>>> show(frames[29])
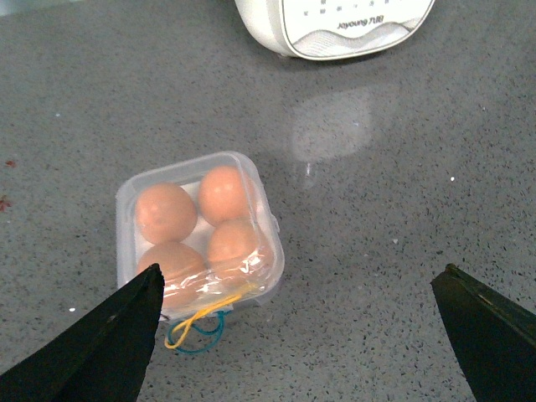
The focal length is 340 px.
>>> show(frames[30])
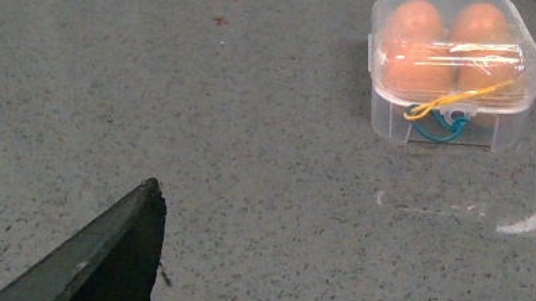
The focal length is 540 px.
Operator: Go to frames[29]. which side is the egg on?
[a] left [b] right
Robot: [a]
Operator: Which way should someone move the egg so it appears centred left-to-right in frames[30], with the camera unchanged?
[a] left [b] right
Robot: [a]
